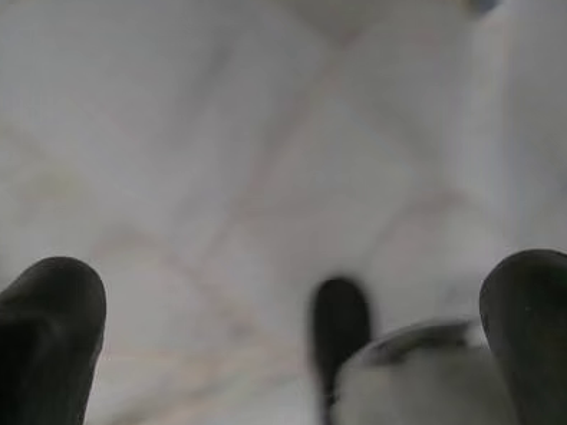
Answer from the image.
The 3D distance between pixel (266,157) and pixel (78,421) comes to 53.4 centimeters.
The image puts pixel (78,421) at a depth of 8.2 centimeters.
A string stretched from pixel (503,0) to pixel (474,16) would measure 3.4 centimeters.
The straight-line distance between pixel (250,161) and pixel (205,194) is 5.7 centimeters.
